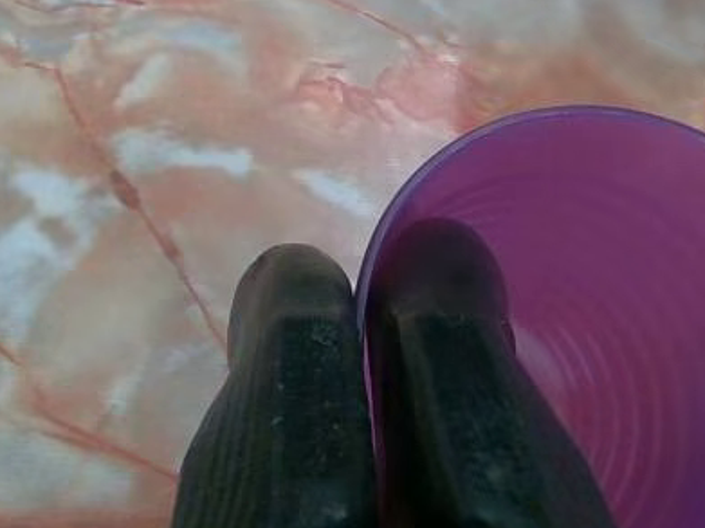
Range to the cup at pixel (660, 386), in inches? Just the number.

5.0

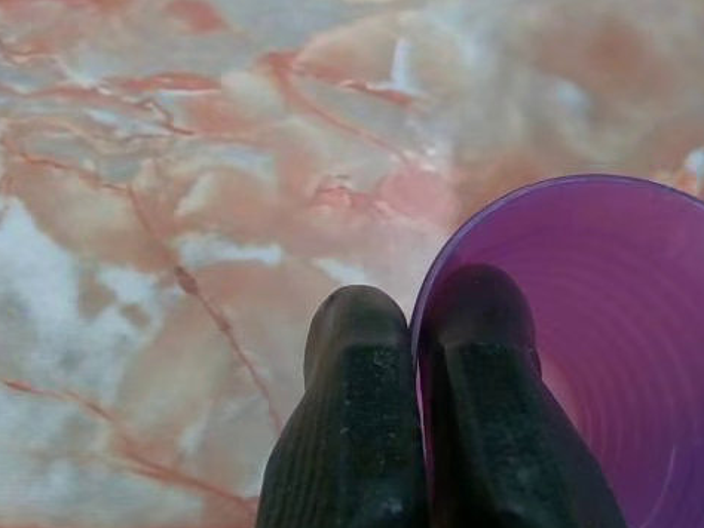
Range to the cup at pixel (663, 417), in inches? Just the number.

4.8

